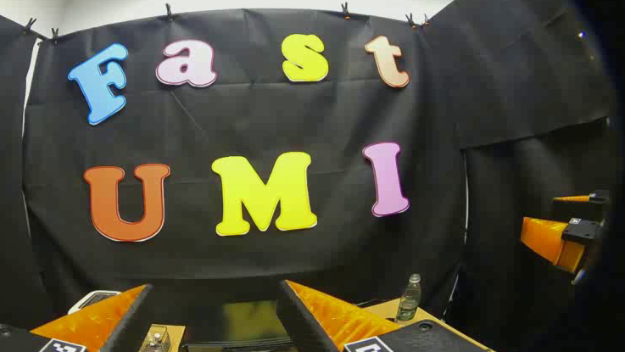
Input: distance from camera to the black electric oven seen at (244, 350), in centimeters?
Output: The depth is 36.7 centimeters.
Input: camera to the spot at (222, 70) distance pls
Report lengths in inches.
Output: 33.3 inches from the camera.
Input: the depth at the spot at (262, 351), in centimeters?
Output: About 37.3 centimeters from the camera.
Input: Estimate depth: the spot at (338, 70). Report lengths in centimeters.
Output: Estimated at 98.1 centimeters.
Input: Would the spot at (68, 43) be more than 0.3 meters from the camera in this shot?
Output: yes
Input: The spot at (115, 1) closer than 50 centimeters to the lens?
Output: no
